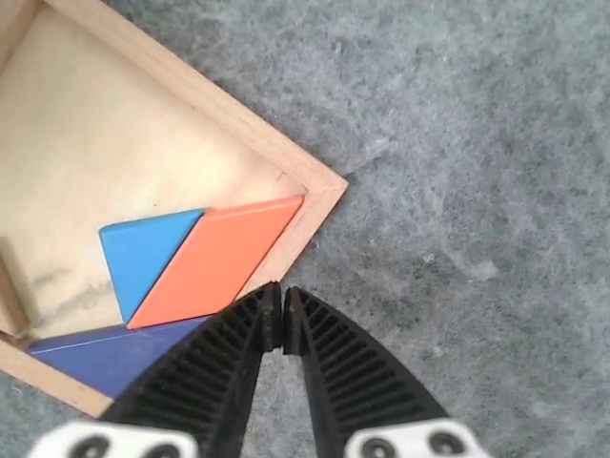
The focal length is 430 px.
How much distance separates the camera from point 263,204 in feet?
0.498

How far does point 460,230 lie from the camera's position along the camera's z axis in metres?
0.167

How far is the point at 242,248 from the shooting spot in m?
0.149

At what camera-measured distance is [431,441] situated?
0.243 ft

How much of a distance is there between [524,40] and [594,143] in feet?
0.161

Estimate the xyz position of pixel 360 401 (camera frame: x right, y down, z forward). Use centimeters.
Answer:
(0.9, 3.4, 8.6)

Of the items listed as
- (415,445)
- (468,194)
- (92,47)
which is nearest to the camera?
(415,445)

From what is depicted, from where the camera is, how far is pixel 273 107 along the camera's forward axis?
150 millimetres

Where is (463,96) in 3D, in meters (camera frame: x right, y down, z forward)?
(0.055, -0.049, 0.158)

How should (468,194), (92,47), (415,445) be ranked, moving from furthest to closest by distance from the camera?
(468,194) > (92,47) > (415,445)

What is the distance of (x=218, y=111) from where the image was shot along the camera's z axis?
0.147 meters

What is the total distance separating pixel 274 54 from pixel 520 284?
13.0cm

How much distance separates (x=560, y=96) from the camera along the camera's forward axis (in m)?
0.163

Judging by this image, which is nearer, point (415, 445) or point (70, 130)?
point (415, 445)

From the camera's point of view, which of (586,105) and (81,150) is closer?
(81,150)

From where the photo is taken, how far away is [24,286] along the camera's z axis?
0.150m

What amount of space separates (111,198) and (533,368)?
180 mm

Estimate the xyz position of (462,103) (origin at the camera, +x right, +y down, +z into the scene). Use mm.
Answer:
(55, -46, 159)

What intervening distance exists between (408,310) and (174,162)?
4.10 inches

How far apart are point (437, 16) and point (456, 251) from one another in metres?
0.086

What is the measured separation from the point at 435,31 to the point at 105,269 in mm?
144

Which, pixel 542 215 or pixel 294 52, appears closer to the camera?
pixel 294 52

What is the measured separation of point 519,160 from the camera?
165mm
